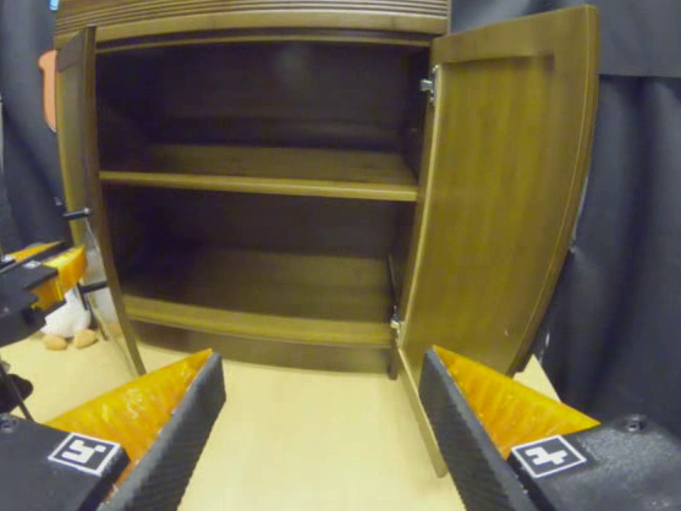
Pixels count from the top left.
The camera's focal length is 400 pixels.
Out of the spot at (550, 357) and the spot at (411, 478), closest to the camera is the spot at (411, 478).
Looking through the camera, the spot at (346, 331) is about 0.640 m away.
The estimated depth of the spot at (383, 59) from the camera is 0.696 m.
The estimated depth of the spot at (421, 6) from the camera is 0.363 m.
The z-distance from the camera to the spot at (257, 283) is 0.766 m.
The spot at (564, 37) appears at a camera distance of 0.177 m.
